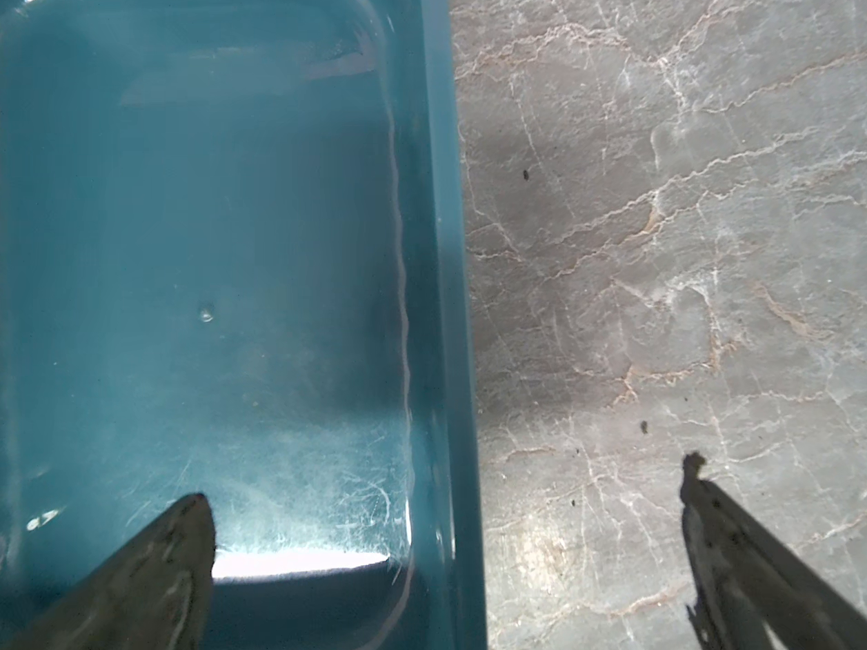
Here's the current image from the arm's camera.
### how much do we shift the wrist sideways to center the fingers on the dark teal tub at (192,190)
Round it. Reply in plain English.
3 inches left to line up with the dark teal tub at (192,190).

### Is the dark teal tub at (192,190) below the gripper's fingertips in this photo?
No.

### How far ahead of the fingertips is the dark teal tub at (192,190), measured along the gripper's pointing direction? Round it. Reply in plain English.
4 inches ahead.

